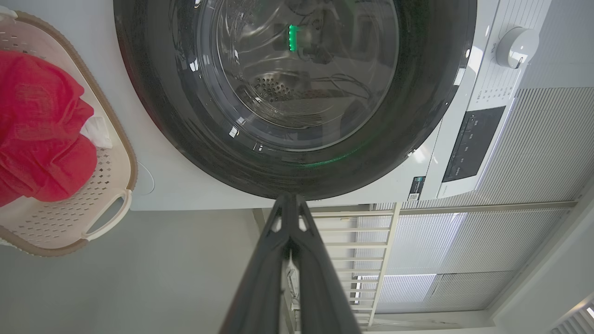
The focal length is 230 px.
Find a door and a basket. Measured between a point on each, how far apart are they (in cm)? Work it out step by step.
Door: pixel (153, 92), depth ≈ 33.7 cm
Basket: pixel (118, 153), depth ≈ 41.8 cm
Difference in the image plane ≈ 14.6 cm
Depth difference = 41.8 - 33.7 = 8.1 cm
Straight-line distance = sqrt(difference in the image plane^2 + depth difference^2) = sqrt(14.6^2 + 8.1^2) = 16.7 cm
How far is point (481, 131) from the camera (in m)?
0.41
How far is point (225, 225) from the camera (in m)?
1.17
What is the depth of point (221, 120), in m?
0.39
